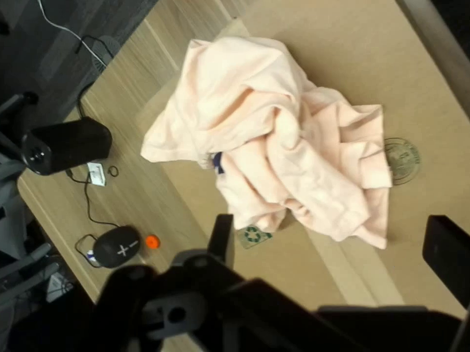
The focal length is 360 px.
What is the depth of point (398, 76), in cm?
34.8
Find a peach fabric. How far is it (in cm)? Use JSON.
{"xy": [299, 141], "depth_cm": 33.0}
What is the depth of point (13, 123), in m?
2.413
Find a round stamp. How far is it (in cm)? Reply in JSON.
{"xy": [401, 152], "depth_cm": 36.9}
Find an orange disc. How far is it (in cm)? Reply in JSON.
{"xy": [153, 242], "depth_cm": 97.1}
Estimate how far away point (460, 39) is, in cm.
115.6
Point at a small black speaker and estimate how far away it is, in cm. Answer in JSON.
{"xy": [66, 144], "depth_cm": 83.3}
